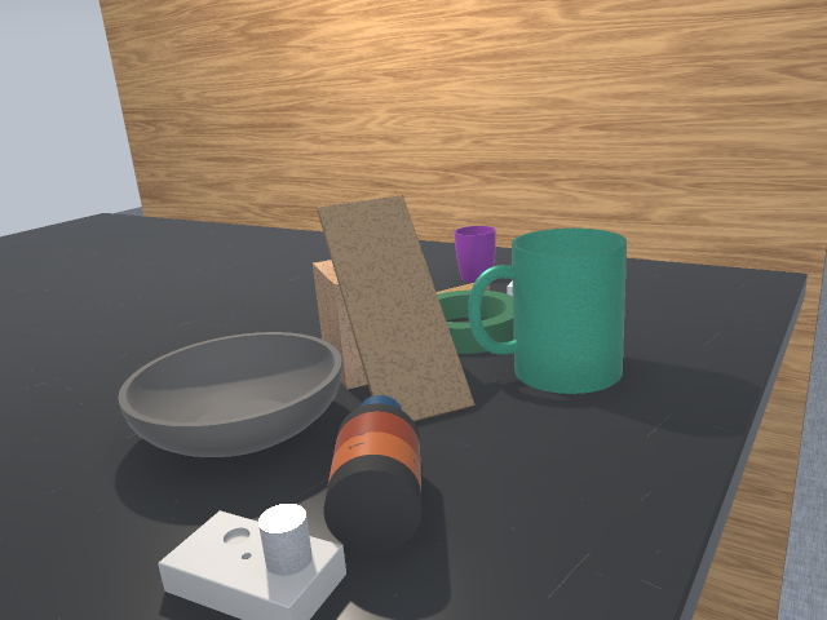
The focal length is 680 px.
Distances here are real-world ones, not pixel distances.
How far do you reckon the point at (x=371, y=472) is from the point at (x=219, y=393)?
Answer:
9.2in
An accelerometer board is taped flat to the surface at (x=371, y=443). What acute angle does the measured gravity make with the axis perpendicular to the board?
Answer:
1°
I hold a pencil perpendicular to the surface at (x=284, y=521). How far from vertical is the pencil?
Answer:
0°
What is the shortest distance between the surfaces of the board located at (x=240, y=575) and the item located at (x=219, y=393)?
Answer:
2.1in
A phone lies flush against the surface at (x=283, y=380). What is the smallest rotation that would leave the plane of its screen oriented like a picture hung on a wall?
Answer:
53°
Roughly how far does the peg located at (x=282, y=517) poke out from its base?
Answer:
1.0in
